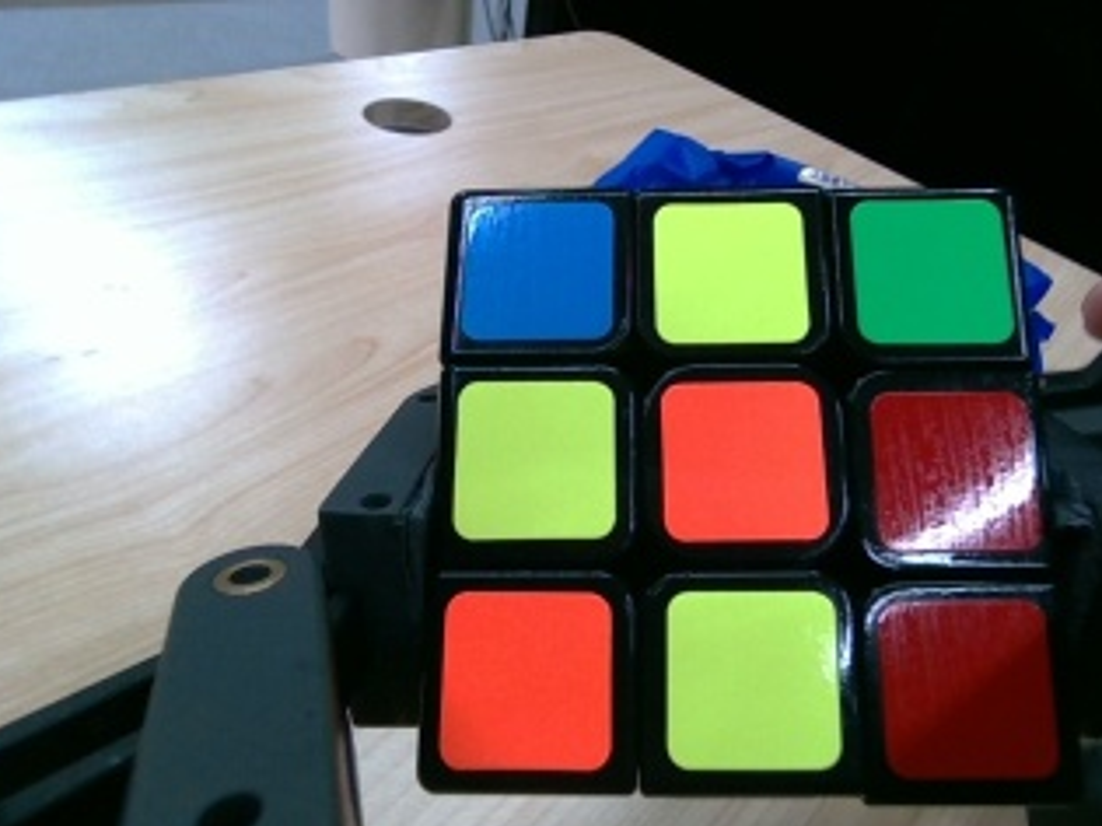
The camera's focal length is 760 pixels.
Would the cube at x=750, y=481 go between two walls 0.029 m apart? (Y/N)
N

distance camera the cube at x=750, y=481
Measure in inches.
3.0 in

